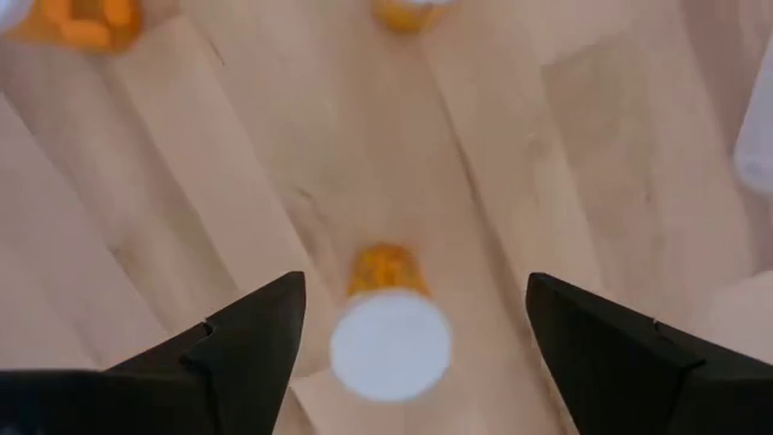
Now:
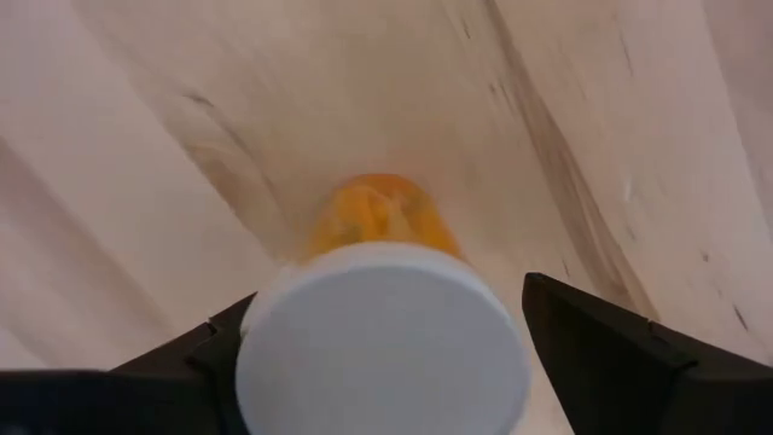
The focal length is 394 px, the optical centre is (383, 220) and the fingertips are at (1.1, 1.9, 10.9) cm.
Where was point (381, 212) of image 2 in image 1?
[391, 270]
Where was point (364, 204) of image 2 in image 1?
[382, 264]
